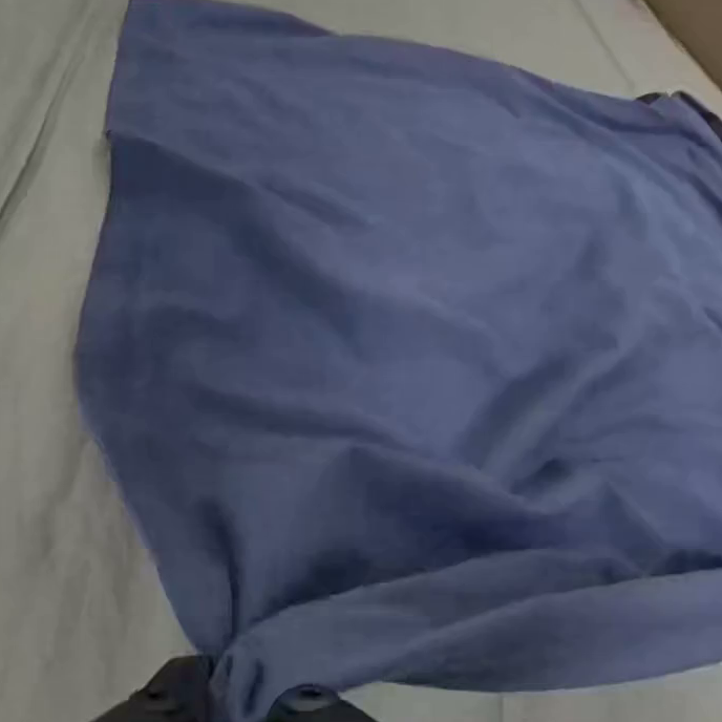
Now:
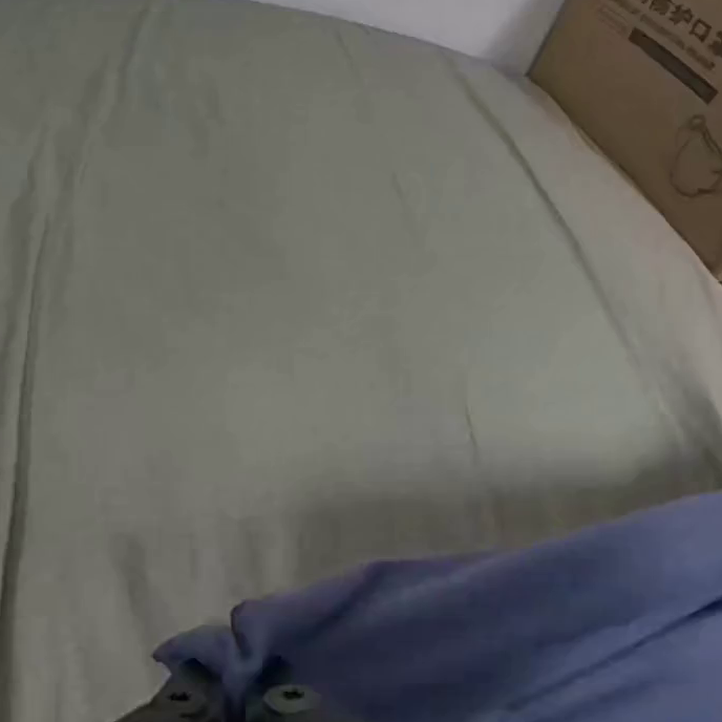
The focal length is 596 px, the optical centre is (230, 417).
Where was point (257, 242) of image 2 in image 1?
[301, 29]
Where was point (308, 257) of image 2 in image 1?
[349, 45]
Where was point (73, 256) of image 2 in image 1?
[124, 21]
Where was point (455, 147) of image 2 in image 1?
[526, 6]
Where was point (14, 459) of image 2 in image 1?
[34, 144]
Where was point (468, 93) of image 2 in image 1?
out of view
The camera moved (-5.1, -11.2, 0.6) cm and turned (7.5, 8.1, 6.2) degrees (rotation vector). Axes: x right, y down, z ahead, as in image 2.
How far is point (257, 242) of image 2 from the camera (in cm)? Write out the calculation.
In image 1: (301, 29)
Lens distortion: too large to triangulate
Depth ~ 40.9 cm
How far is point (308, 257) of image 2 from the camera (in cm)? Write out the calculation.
In image 1: (349, 45)
Lens distortion: too large to triangulate
Depth ~ 41.3 cm
